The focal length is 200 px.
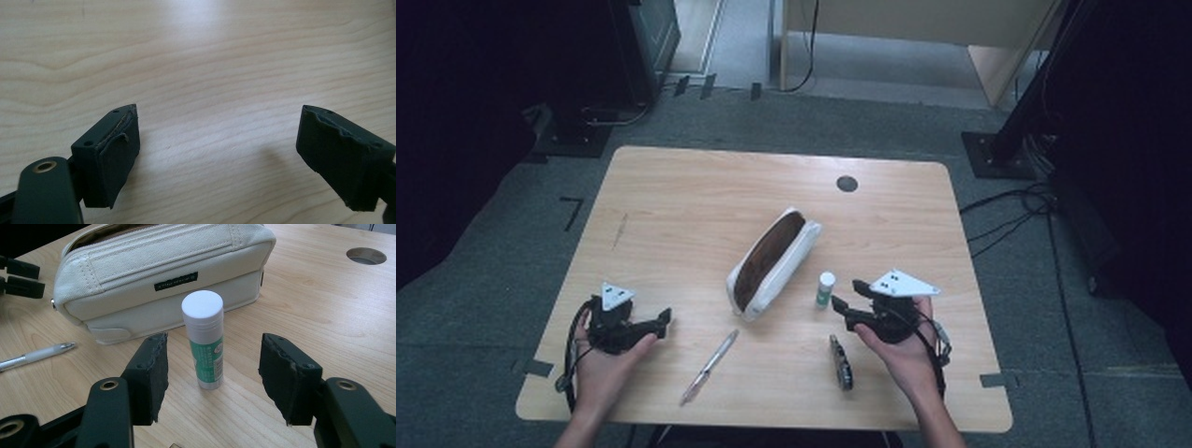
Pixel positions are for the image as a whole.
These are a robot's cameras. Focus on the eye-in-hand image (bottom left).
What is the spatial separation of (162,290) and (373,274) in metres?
0.286

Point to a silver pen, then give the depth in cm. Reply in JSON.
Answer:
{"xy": [34, 356], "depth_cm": 22.7}

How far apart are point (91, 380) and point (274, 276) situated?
270 mm

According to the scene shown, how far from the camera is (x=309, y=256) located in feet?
1.021

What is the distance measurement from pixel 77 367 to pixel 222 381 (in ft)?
0.524

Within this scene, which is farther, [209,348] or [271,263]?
[271,263]

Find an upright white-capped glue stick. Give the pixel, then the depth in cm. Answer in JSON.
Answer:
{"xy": [205, 345], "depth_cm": 14.0}

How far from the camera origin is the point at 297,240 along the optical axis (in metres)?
0.347

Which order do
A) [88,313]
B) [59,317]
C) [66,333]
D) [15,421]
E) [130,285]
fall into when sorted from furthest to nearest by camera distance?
[59,317] > [66,333] > [88,313] > [130,285] > [15,421]

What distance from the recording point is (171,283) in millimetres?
181

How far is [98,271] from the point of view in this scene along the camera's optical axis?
6.13 inches

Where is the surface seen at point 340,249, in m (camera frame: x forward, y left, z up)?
(0.316, -0.224, 0.135)

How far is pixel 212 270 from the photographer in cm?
18.4

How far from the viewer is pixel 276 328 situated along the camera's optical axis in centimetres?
22.9

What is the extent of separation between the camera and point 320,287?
0.866 ft

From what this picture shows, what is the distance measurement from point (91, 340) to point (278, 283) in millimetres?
254

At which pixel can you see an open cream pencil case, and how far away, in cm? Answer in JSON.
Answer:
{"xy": [164, 276], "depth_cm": 16.8}

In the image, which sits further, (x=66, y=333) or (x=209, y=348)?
(x=66, y=333)

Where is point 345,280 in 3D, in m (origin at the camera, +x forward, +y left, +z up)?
(0.269, -0.197, 0.074)

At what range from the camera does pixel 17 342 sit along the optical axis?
257mm
